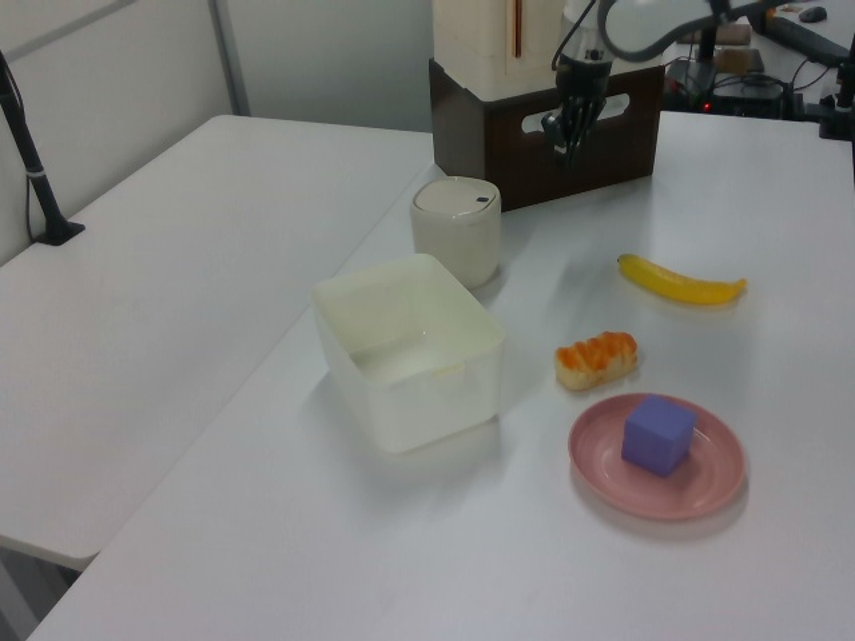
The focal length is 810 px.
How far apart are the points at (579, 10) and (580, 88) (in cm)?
11.1
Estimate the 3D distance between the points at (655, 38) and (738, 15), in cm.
9.4
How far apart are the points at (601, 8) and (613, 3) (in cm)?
2.5
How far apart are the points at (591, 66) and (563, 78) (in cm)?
4.4
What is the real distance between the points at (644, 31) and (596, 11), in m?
0.134
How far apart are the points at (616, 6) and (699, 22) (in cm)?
9.8
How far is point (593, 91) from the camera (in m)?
1.162
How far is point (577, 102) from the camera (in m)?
1.192
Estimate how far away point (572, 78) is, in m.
1.154
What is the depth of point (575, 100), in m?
1.185
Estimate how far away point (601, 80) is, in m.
1.156
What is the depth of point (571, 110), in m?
1.191
